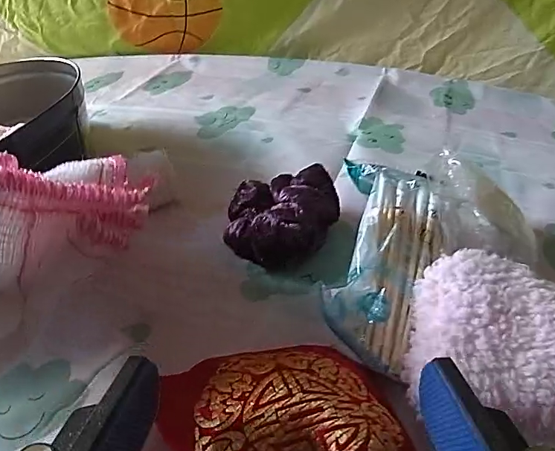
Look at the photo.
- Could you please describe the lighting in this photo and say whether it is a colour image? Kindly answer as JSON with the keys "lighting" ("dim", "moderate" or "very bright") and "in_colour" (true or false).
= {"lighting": "moderate", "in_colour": true}
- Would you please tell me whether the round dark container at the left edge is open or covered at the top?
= Open at the top
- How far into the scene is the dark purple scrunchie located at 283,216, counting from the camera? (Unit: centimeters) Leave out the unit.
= 20.9
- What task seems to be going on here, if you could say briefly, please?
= Possibly picking up small items from a table
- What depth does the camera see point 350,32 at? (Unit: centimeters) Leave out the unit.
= 44.1
